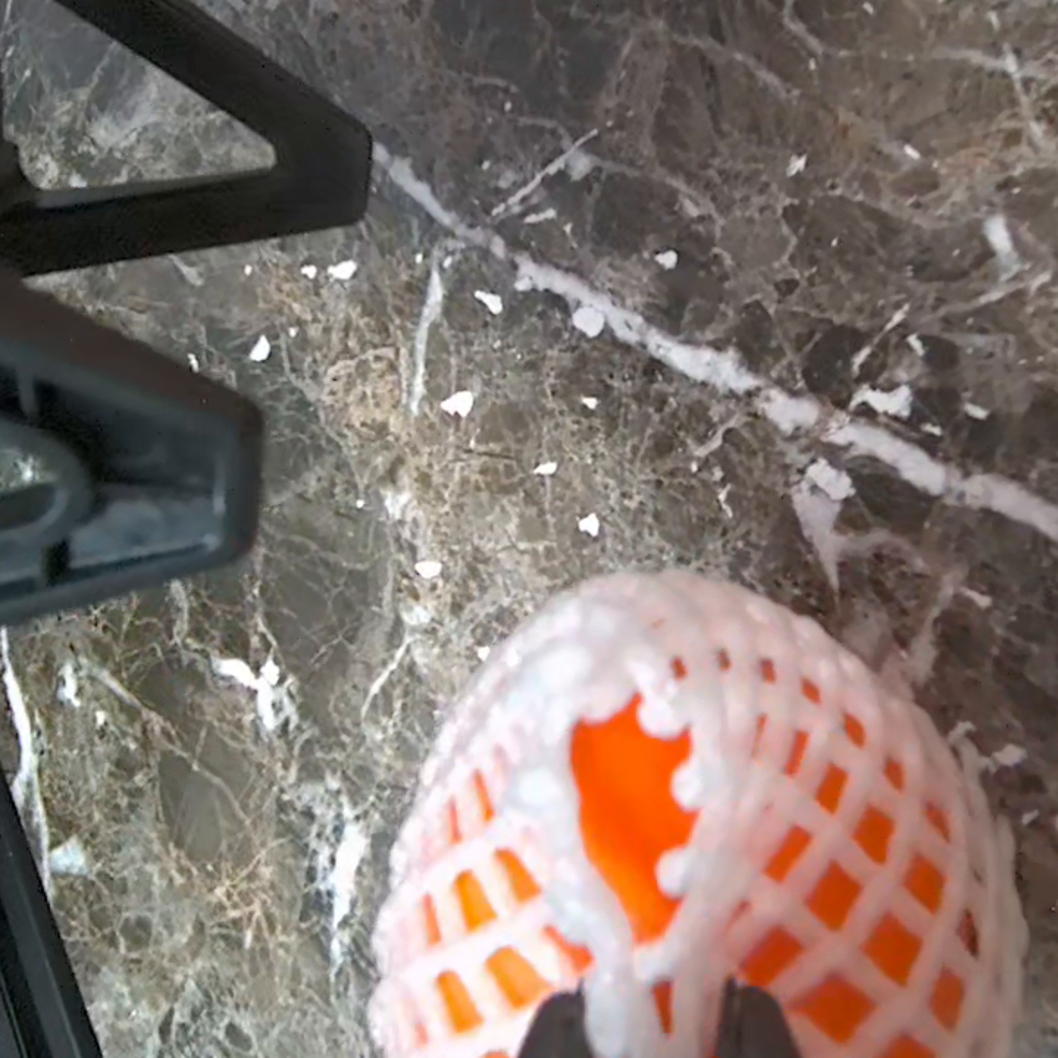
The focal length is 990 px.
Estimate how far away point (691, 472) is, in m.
0.193
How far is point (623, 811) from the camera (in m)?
0.100
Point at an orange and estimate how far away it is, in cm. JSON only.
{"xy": [622, 816], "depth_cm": 10.0}
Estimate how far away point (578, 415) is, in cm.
20.8
